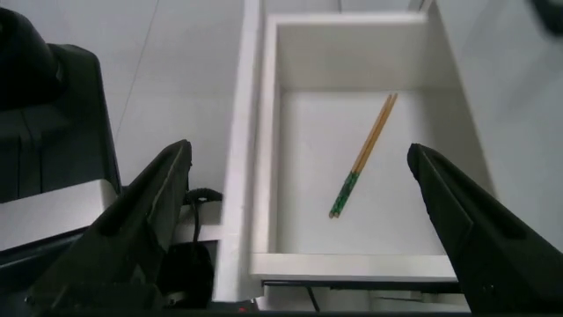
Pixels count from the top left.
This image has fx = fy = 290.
Q: please estimate depth for the chopsticks @ column 362, row 158
(Unit: millimeters) Roughly is fine. Write numbers in words.
A: Four hundred thirty-eight millimetres
Q: Any idea how far the chopsticks @ column 362, row 158 is from the spot at column 311, row 230? (Unit: millimeters) Roughly is fine. Write numbers in words.
A: One hundred thirty-six millimetres
Q: Farther one, the spot at column 216, row 142 or the spot at column 248, row 32?
A: The spot at column 216, row 142
Q: Calculate the distance from the spot at column 340, row 69 to the spot at column 263, row 237. (Unit: millimeters) Roughly is fine. Write numbers in words.
A: Two hundred ninety-five millimetres
Q: Let me check the distance from the spot at column 306, row 69 to the spot at column 248, row 32. (Unit: millimeters) Roughly is fine. Write numbers in words.
A: One hundred forty-five millimetres
Q: From the spot at column 349, row 88, how far is the spot at column 216, row 142? (Unit: millimeters) Roughly is fine. Write numbers in words.
A: Four hundred eighty-one millimetres
Q: Camera distance of the spot at column 340, row 69? (Unit: millimeters) Roughly is fine. Write numbers in words.
A: Four hundred forty-two millimetres
